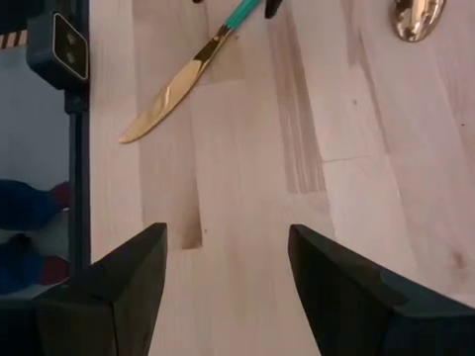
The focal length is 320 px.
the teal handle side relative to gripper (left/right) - Right
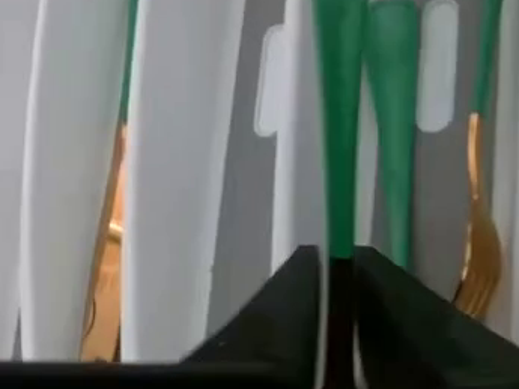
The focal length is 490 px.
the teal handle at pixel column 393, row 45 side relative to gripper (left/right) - Right
